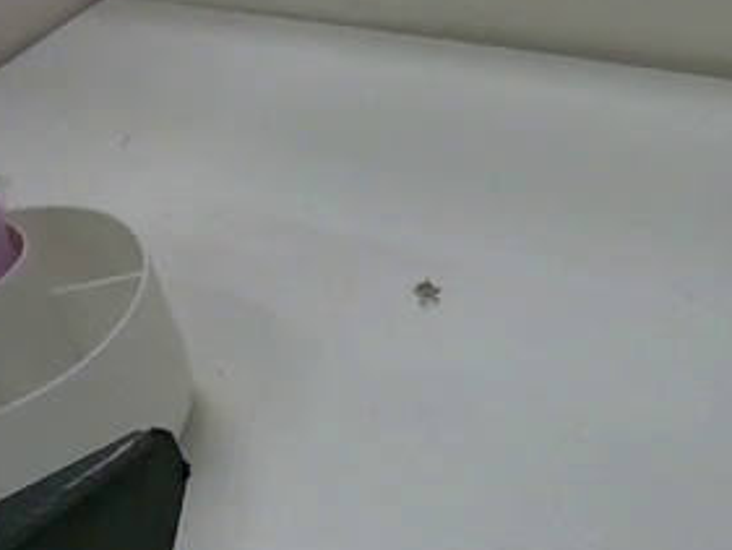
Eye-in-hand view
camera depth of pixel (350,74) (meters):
0.764
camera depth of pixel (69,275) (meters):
0.500
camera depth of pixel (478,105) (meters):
0.697
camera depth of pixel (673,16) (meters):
0.667
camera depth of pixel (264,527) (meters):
0.451
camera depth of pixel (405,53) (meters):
0.775
